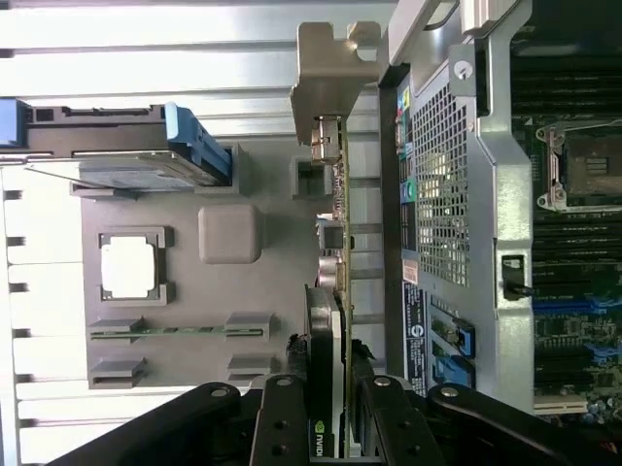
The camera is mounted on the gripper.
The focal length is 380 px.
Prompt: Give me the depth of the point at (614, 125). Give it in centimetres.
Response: 31.5cm

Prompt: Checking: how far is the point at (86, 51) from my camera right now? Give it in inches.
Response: 12.8in

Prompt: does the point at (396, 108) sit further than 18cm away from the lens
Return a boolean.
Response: True

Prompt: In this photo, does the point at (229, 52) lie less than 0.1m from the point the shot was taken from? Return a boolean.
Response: False

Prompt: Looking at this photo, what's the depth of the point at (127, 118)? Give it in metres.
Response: 0.175m

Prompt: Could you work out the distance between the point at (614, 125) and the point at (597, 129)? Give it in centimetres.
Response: 1.5cm

